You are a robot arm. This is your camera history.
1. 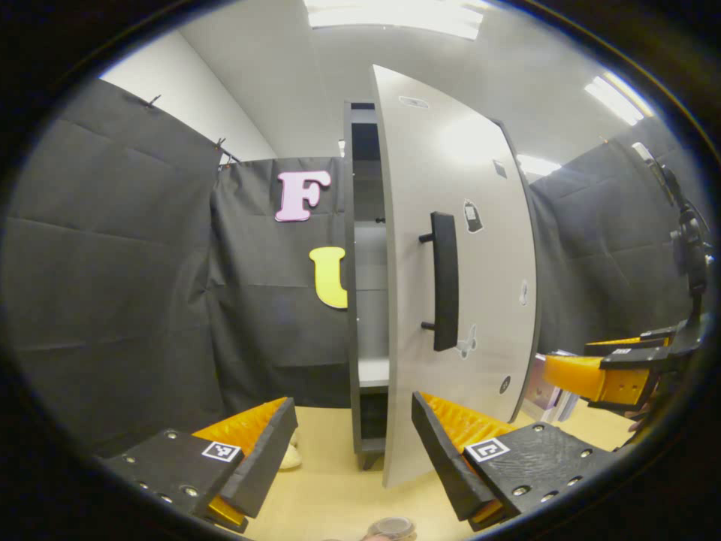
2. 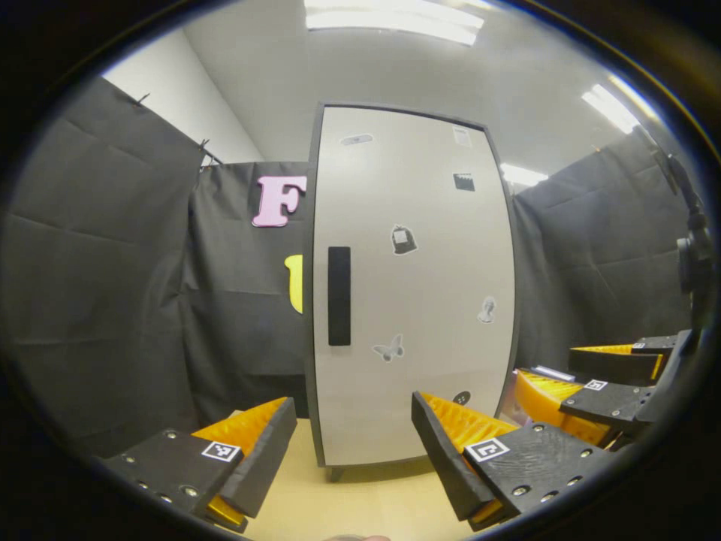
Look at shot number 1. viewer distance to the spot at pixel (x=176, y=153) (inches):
31.5
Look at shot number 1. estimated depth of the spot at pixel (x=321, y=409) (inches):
33.7
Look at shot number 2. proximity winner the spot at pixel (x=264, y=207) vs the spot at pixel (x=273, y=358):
spot at pixel (x=273, y=358)
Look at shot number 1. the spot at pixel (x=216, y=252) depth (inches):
42.9
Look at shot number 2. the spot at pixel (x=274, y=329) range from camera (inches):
41.0
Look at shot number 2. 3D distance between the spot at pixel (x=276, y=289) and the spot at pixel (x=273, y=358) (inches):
14.9
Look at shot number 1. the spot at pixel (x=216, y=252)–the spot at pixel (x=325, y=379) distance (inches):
36.2
